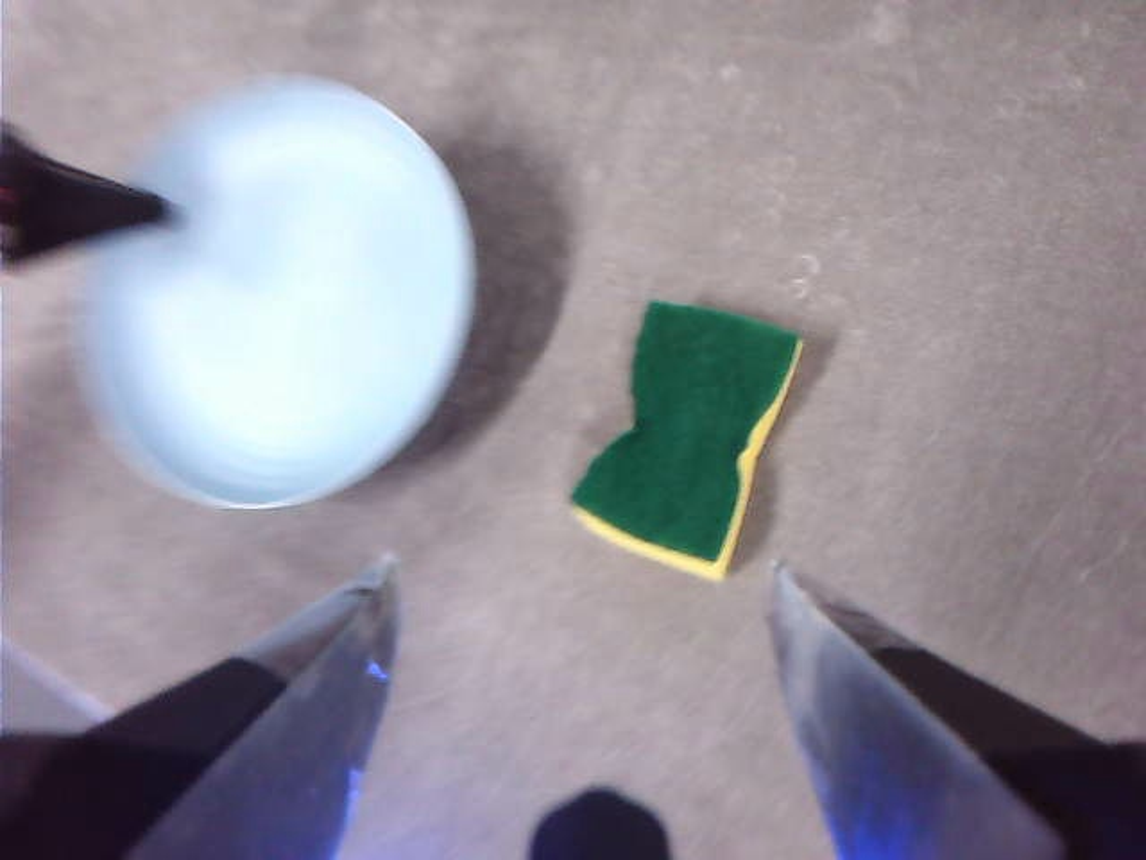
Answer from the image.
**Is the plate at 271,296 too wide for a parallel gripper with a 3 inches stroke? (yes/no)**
yes

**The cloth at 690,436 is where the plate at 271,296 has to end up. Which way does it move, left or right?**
right

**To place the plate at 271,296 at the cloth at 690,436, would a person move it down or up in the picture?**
down

